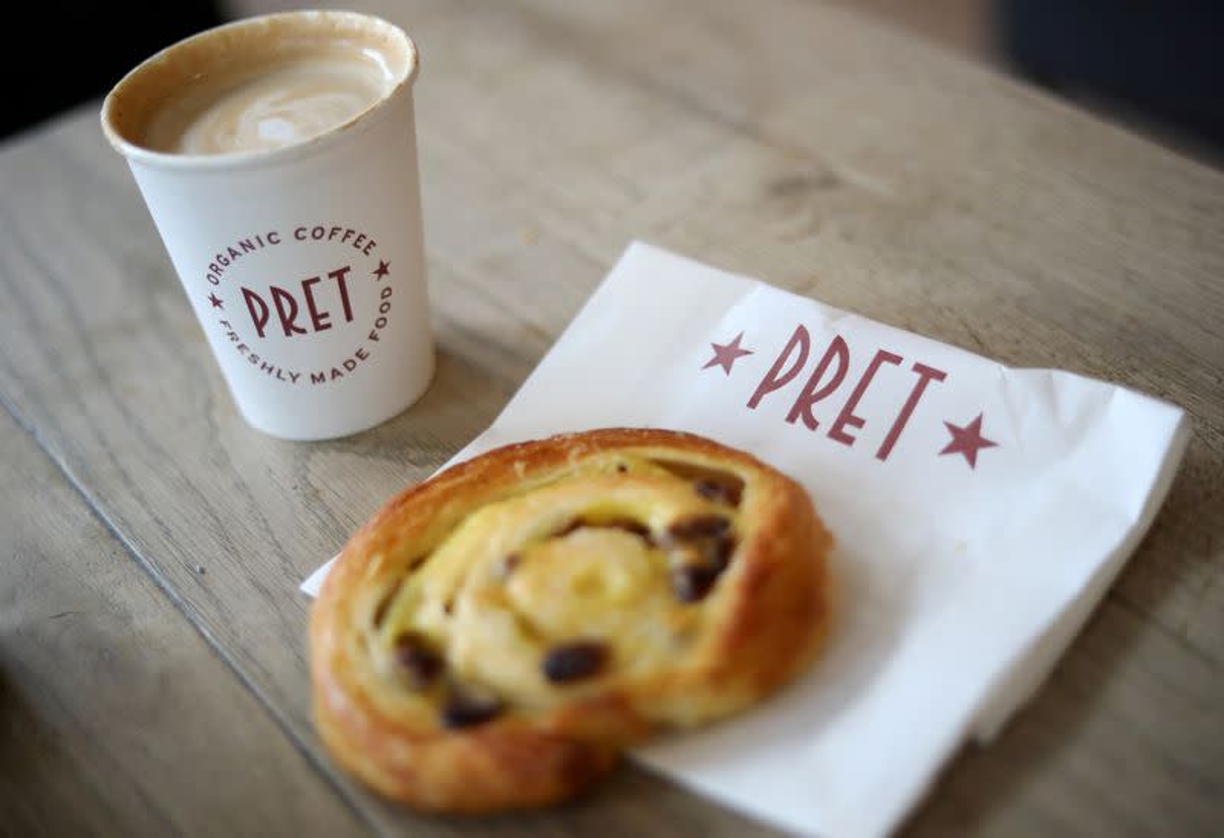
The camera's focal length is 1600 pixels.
What is the real-world size of the pastry @ (559, 613) at its longest?
(1) 11.5 cm (2) 3.8 cm (3) 6.6 cm
(1) 11.5 cm
Using depth, how far is the paper coffee cup @ (294, 233) from the pastry @ (559, 613)?
(1) 22.7 cm (2) 6.0 cm (3) 11.7 cm
(3) 11.7 cm
At what distance from the camera does the pastry @ (559, 613) appear?
(1) 34.2 cm (2) 20.0 cm (3) 11.7 cm (4) 58.5 cm
(1) 34.2 cm
What's your best estimate of how long the paper coffee cup @ (294, 233) is?
(1) 7.5 cm (2) 10.6 cm (3) 5.3 cm
(2) 10.6 cm
